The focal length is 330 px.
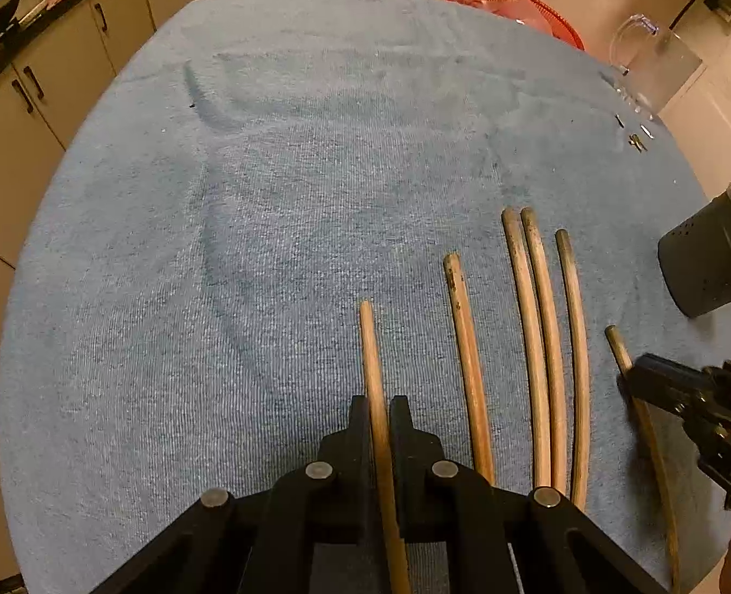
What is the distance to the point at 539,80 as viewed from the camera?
24.5cm

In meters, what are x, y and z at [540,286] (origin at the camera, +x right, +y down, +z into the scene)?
(0.089, -0.006, 0.153)

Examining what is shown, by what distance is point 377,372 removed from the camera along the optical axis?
0.130 metres

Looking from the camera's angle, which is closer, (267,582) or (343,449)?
(267,582)

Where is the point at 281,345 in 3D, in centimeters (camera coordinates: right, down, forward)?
(-3.4, 1.9, 13.0)

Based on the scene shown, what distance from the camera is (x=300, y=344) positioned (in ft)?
0.432

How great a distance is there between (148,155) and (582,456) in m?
0.292

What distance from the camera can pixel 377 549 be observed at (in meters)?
0.105

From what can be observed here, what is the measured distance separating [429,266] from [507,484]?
4.20 inches

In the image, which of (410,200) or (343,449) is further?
(410,200)

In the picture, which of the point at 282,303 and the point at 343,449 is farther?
the point at 282,303

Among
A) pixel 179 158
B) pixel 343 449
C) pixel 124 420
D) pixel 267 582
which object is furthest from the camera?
pixel 179 158

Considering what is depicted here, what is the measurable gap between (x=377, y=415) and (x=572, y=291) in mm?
122

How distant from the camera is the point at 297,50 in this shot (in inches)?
8.25

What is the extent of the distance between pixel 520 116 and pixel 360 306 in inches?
7.97

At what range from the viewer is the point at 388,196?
0.163 m

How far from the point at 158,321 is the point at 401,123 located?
17.3 cm

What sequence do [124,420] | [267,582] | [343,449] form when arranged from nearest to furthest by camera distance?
[267,582]
[343,449]
[124,420]

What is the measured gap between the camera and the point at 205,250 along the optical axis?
0.463 feet

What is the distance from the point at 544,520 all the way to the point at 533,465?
0.083 m

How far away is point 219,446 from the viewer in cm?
11.3

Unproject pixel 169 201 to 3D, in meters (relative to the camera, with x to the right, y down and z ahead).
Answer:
(-0.103, -0.052, 0.148)

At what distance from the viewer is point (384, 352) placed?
0.135 metres
